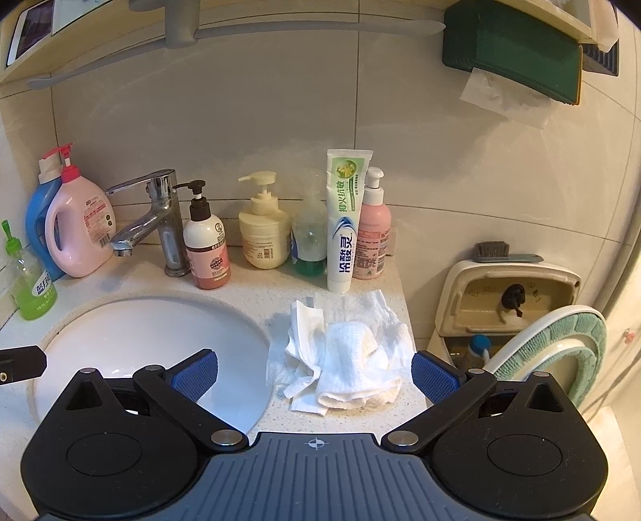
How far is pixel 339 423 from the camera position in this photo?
0.259 metres

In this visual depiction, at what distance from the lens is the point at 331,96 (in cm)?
37.2

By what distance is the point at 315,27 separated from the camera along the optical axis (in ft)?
0.750

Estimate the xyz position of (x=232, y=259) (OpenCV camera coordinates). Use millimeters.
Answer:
(-138, -34, 481)

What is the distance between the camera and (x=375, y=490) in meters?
0.041

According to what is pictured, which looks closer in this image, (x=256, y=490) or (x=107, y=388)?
(x=256, y=490)

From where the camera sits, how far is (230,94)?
375mm

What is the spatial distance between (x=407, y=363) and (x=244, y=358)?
0.221 m

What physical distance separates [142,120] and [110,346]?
38.6cm

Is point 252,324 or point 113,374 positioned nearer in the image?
point 252,324

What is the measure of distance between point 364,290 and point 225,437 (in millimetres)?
378

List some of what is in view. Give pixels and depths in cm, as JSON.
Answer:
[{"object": "upright toothpaste tube", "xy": [344, 221], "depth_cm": 35.5}, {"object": "toilet", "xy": [521, 316], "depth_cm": 48.5}]

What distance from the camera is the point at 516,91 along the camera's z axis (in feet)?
0.879

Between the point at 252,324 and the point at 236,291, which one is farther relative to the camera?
the point at 236,291

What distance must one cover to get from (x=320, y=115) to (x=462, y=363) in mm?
515

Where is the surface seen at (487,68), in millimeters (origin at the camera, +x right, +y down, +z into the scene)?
(199, -246, 242)

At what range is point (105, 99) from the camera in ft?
1.198

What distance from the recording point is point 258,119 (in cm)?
39.8
